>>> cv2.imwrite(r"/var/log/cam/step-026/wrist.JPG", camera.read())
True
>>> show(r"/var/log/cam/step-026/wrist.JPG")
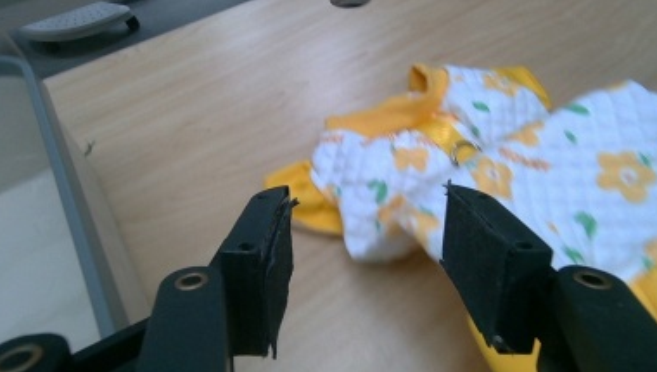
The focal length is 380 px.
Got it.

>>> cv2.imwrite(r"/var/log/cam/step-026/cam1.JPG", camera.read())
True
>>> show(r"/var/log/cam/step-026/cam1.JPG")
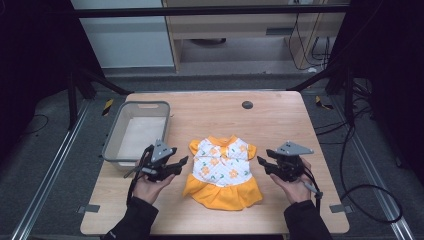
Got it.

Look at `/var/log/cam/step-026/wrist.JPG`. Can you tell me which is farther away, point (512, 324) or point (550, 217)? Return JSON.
{"value": "point (550, 217)"}
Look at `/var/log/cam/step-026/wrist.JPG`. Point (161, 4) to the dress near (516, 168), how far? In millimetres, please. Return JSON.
{"value_mm": 1936}
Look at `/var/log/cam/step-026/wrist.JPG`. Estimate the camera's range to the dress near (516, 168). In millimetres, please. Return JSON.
{"value_mm": 209}
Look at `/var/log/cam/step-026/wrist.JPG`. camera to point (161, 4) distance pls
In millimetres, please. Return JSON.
{"value_mm": 1731}
